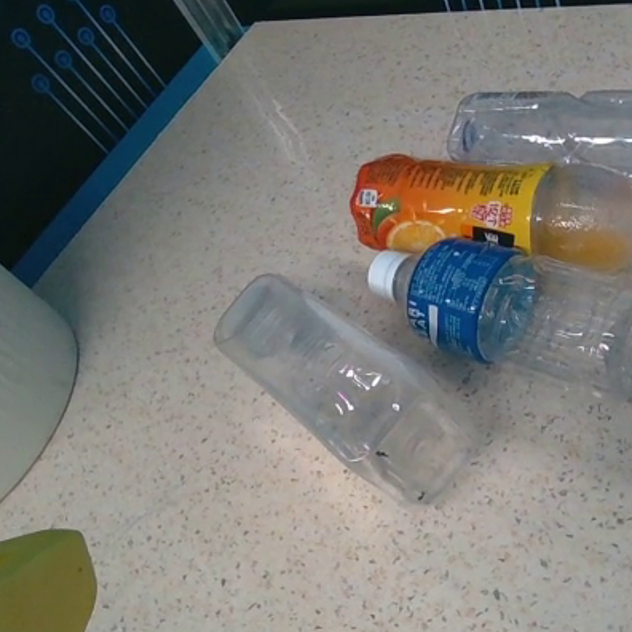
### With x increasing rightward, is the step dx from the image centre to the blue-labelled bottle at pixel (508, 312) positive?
Yes

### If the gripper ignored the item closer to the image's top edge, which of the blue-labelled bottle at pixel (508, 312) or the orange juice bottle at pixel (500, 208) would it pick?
The blue-labelled bottle

